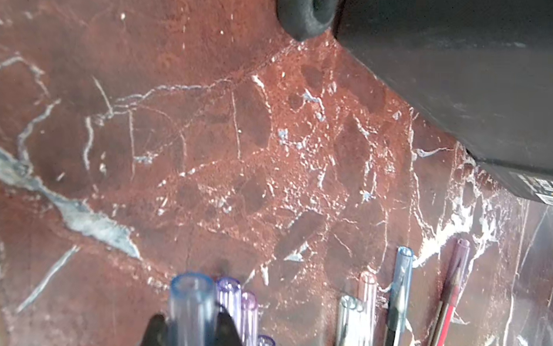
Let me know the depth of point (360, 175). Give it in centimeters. about 23.2 cm
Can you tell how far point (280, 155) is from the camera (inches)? about 7.0 in
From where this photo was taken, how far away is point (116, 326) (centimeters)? about 13.1 cm
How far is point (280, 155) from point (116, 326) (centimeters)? about 9.0 cm
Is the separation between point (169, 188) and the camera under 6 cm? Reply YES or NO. NO
